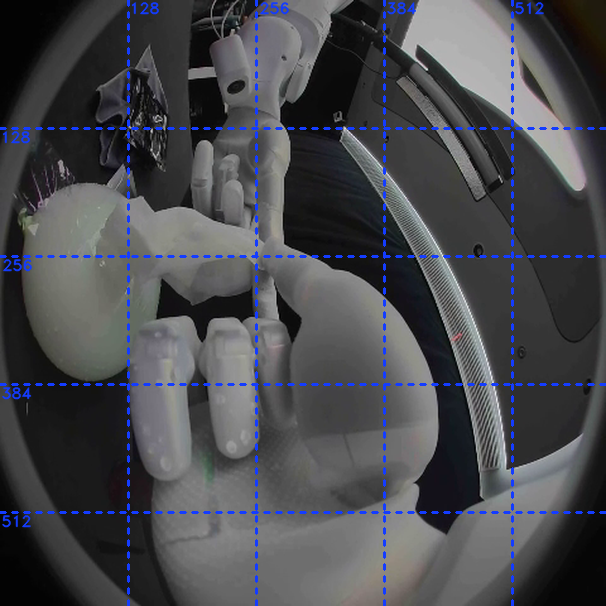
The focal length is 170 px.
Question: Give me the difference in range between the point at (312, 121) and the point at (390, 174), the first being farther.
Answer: 44.4 cm

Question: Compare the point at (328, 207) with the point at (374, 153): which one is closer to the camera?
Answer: The point at (328, 207)

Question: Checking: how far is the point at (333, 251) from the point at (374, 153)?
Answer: 152.2 cm

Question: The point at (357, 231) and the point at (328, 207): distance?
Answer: 26.4 cm

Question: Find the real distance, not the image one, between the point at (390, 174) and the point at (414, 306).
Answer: 120.6 cm

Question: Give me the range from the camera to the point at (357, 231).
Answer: 119.2 cm

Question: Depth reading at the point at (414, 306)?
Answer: 106.3 cm

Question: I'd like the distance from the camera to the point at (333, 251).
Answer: 100.5 cm

